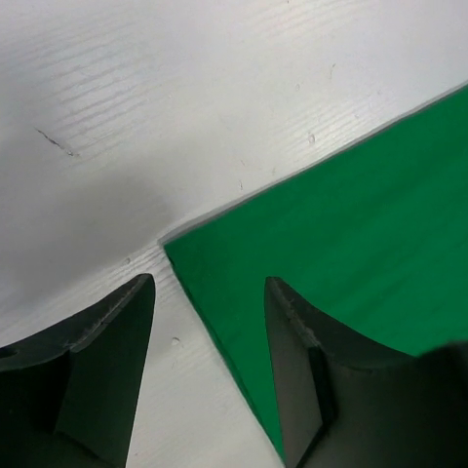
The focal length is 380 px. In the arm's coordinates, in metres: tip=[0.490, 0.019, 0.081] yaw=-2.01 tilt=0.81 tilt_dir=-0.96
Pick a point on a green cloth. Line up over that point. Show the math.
Green cloth: at (406, 236)
Spot straight below the gripper: (167, 256)
Gap right in the image ≈ 0.176 m
Gap up in the image ≈ -0.005 m (measured parallel to the ground, though from here the point appears above the landing spot)
Image right, in the arm's axes = (cos(yaw), sin(yaw)) = (cos(-2.01), sin(-2.01)) = (-0.425, -0.905)
Image up, in the arm's axes = (-sin(yaw), cos(yaw)) = (0.905, -0.425)
Move = gap right · image right + gap up · image up = 0.176 · (-0.425, -0.905) + (-0.005) · (0.905, -0.425) = (-0.079, -0.157) m
Goal = tip + move = (0.490, 0.019) + (-0.079, -0.157) = (0.411, -0.138) m
Distance to move = √((-0.079)² + (-0.157)²) = 0.176 m
Lined up before moving (within 0.02 m)? 0.176 ≥ 0.02, so no
